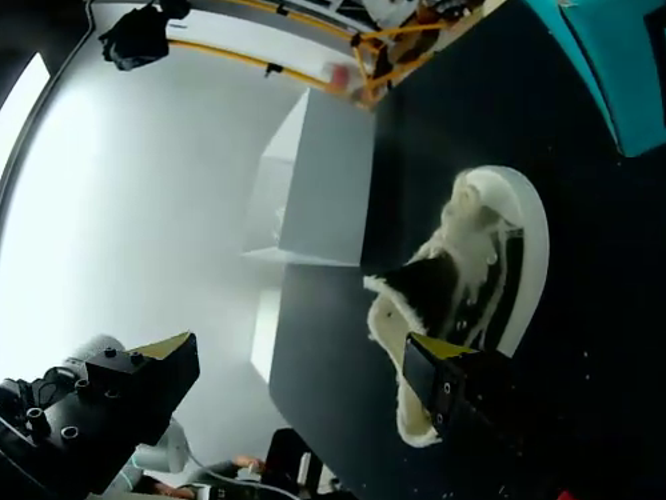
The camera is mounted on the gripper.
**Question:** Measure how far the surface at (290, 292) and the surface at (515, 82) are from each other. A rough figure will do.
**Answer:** 664 mm

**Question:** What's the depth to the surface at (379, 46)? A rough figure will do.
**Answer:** 1717 mm

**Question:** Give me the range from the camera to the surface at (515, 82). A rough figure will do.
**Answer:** 220 mm

